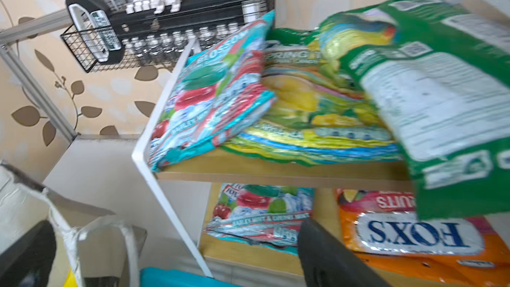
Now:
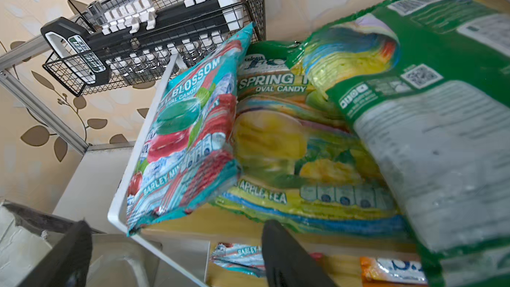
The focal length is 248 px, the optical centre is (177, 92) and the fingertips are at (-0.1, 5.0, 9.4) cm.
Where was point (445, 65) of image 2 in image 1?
[433, 42]
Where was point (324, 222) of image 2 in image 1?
[334, 151]
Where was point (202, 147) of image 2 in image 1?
[238, 83]
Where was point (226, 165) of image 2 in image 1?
[262, 94]
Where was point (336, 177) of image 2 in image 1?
[343, 124]
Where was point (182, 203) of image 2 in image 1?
[213, 132]
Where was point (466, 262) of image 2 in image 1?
[443, 166]
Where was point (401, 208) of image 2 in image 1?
[396, 136]
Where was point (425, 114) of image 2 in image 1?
[418, 70]
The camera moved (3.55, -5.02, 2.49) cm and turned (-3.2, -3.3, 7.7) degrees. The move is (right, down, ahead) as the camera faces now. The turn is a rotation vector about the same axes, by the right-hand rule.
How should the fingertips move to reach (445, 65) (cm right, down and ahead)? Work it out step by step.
In image 1: (433, 42)
Lens distortion: small
Corrected for the turn = (433, 42) rotated by (3.2, 3.3, -7.7) degrees = (458, -14)
Disparity in y = -14 − 65 = -79 px
Pixels from centre = -14 − 92 = -106 px
Depth = (focal length × move down − pixels from centre × move ahead) / disparity = (248 × (-5.02) − (-106) × 2.49) / (-79) = (-1244.96 − (-263.94)) / (-79) = -981.02 / (-79) = 12.4 cm
Right of the camera = (x − centre x) × depth / focal length = (445 − 177) × 12.4 / 248 = 13.4 cm
Down from the camera = (y − centre y) × depth / focal length = (65 − 92) × 12.4 / 248 = -1.4 cm
Offset = (right, down, depth) − fingertips = (13.4, -1.4, 12.4) − (-0.1, 5.0, 9.4) = (13.5, -6.4, 3.0) cm
Would closing now pinch that exact spot? no
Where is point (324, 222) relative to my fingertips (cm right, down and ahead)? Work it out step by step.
In image 1: (334, 151)
Lens distortion: small
Corrected for the turn = (334, 151) rotated by (3.2, 3.3, -7.7) degrees = (359, 116)
Disparity in y = 116 − 222 = -106 px
Pixels from centre = 116 − 92 = 24 px
Depth = (focal length × move down − pixels from centre × move ahead) / disparity = (248 × (-5.02) − 24 × 2.49) / (-106) = (-1244.96 − 59.76) / (-106) = -1304.72 / (-106) = 12.3 cm
Right of the camera ≈ 7.3 cm
Down from the camera ≈ 6.1 cm
Offset = (right, down, depth) − fingertips = (7.3, 6.1, 12.3) − (-0.1, 5.0, 9.4) = (7.4, 1.1, 2.9) cm
Would closing now pinch that exact spot? no
